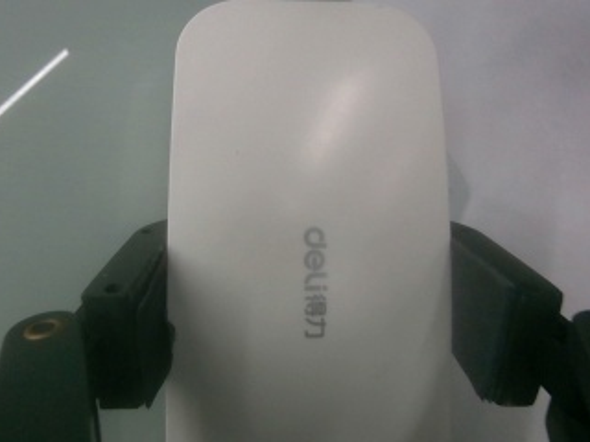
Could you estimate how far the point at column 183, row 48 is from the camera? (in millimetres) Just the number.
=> 88
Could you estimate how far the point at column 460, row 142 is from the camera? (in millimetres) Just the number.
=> 230
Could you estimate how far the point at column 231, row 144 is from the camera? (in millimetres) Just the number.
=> 83
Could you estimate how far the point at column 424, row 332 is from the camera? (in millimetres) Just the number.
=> 83
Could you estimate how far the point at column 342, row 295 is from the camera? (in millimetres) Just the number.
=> 81
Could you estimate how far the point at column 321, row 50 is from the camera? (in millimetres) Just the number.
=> 88
